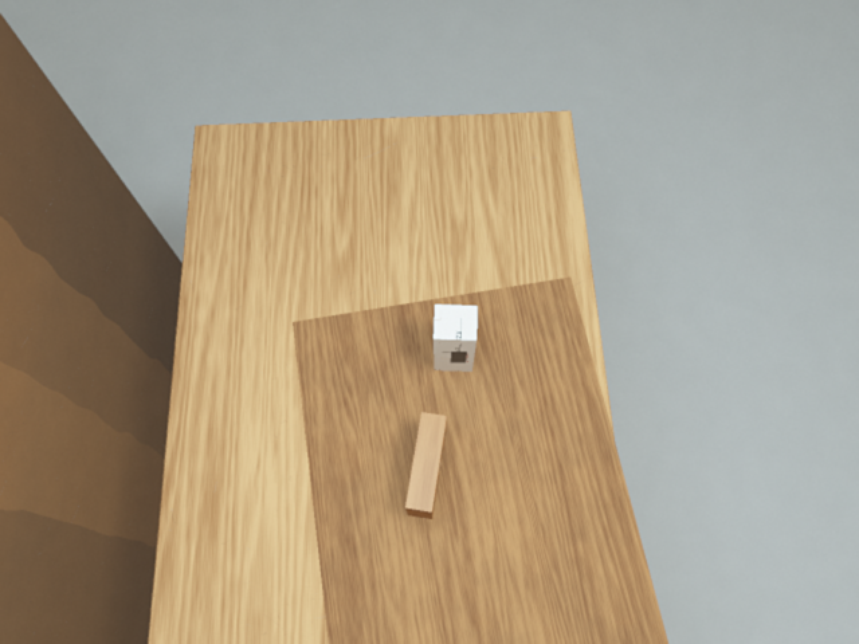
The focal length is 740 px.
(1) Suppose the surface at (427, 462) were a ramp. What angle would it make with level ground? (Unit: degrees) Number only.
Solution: 0
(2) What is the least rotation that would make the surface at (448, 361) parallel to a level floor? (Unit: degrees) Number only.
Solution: 90
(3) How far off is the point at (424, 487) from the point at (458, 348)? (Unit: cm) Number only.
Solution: 17.0
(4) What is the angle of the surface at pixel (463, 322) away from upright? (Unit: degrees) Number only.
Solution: 90
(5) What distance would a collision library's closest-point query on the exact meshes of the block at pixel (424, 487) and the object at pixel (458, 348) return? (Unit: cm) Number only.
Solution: 7.7
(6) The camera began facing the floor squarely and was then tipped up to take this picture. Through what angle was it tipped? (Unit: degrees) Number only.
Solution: 21
